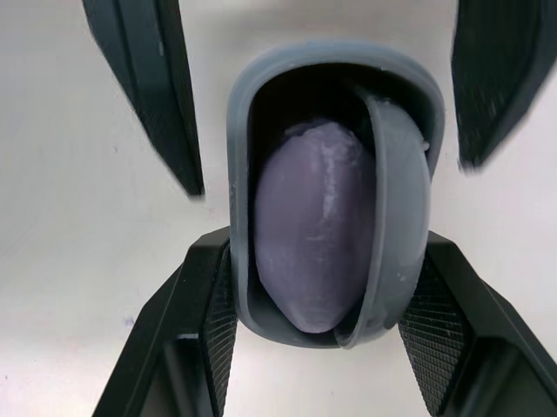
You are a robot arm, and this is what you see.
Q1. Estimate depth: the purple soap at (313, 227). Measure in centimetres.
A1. 5.7 centimetres.

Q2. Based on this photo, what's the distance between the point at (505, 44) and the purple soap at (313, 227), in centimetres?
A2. 5.9 centimetres.

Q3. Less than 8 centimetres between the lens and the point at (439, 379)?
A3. Yes.

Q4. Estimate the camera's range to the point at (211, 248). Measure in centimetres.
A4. 7.0 centimetres.

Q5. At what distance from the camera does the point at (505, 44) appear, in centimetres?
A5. 7.2 centimetres.

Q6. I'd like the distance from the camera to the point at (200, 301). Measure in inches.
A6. 2.4 inches.

